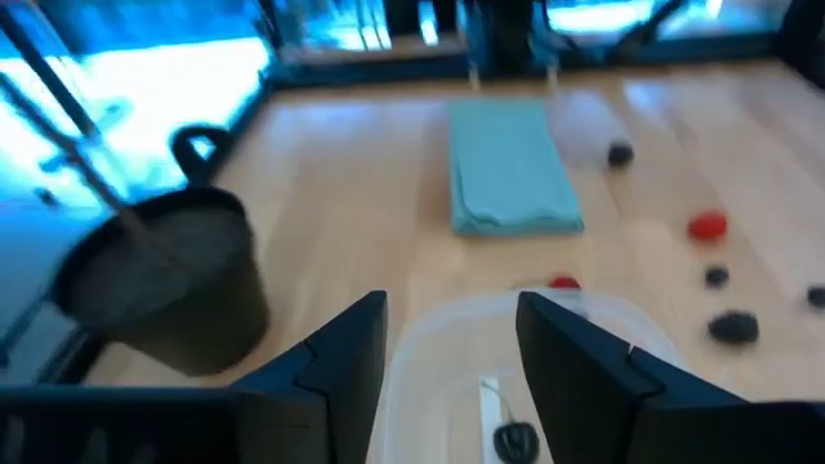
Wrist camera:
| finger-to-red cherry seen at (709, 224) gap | 32.3 cm |
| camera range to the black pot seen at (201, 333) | 26.1 cm |
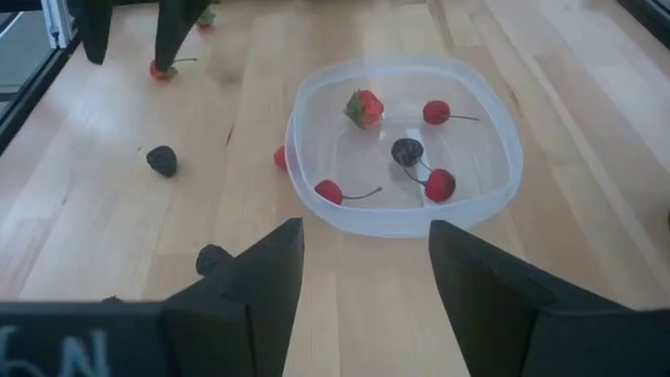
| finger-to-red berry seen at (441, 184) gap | 17.1 cm |
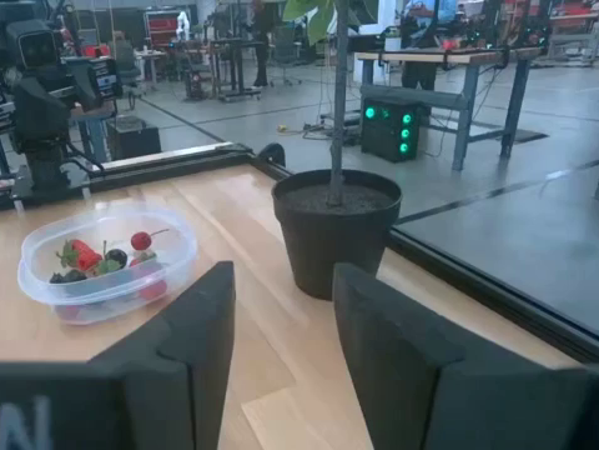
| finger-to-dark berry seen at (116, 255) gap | 36.2 cm |
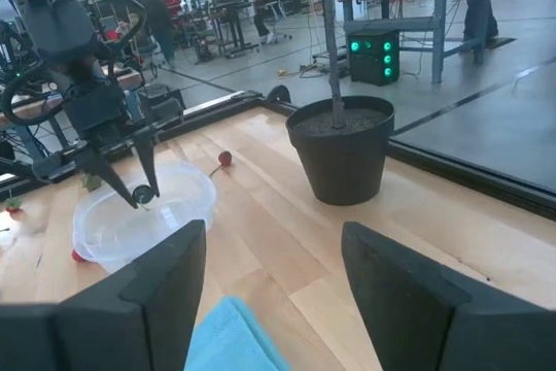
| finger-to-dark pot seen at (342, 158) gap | 26.0 cm |
